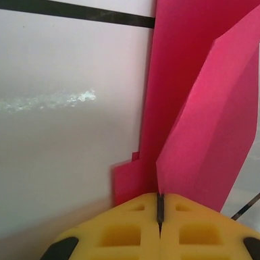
Q1. Sideways distance, fingertips to the folded paper at (212, 81)? Reply in plain English.
A1. My estimate is 2.4 cm right.

